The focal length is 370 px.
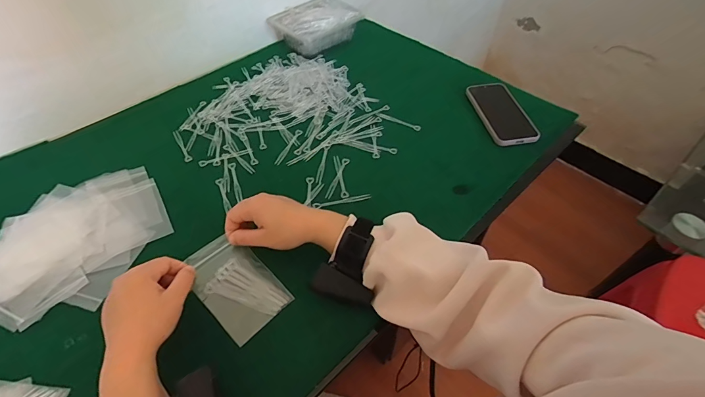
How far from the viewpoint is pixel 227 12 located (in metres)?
0.762

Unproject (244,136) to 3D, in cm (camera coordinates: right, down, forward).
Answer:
(-18.5, -10.6, 63.6)

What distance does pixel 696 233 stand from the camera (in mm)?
897

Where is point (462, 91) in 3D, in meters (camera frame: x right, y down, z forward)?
(0.205, -0.199, 0.695)

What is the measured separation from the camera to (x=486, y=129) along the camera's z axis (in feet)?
2.100

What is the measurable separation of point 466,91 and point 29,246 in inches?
28.00

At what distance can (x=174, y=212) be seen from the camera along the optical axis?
0.533m

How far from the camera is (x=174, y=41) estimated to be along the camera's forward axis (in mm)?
742

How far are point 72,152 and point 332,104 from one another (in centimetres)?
43.9

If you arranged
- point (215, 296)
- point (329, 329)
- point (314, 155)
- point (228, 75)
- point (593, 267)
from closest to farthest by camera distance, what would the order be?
point (215, 296), point (329, 329), point (314, 155), point (228, 75), point (593, 267)

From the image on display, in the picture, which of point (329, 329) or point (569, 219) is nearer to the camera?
point (329, 329)

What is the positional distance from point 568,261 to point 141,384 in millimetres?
1522

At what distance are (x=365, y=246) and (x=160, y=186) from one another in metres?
0.342

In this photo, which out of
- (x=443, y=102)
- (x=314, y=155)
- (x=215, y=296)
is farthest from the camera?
(x=443, y=102)

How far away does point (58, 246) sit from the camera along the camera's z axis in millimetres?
481

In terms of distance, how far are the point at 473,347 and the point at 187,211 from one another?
412 millimetres

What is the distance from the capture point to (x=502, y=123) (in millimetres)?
635

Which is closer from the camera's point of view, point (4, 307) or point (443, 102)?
point (4, 307)

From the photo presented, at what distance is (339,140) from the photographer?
0.627 m

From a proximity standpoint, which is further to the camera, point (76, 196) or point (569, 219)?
point (569, 219)

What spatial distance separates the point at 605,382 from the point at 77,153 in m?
0.744

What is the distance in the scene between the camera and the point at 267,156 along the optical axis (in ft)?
1.986

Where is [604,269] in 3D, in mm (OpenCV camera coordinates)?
(969, 274, 1432)
